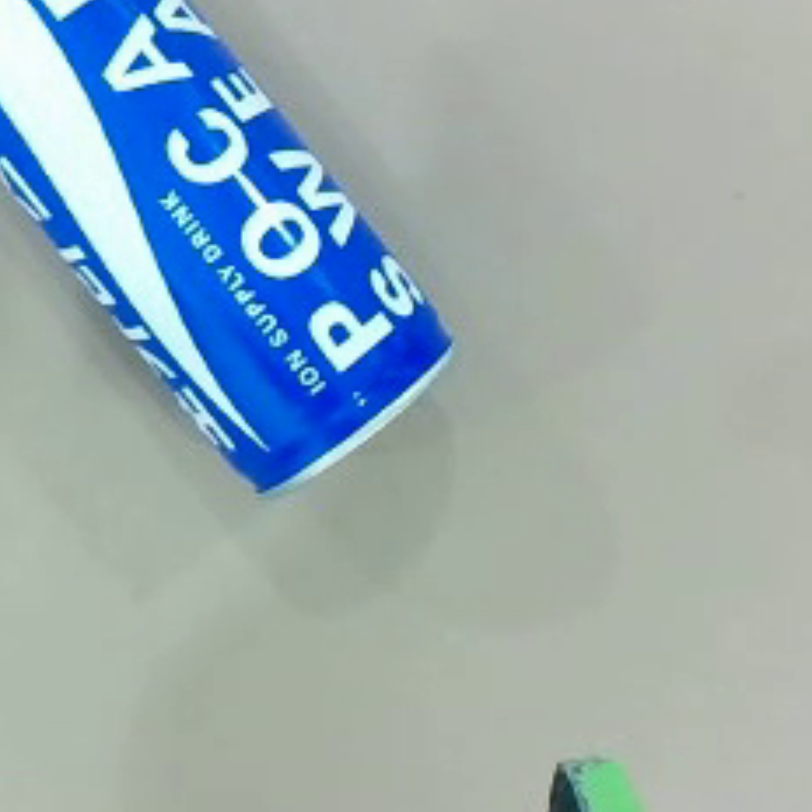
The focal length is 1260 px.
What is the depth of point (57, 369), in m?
0.279
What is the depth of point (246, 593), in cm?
28.4
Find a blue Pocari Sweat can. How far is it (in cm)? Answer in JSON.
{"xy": [99, 96], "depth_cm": 22.5}
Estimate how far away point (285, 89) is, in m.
0.276
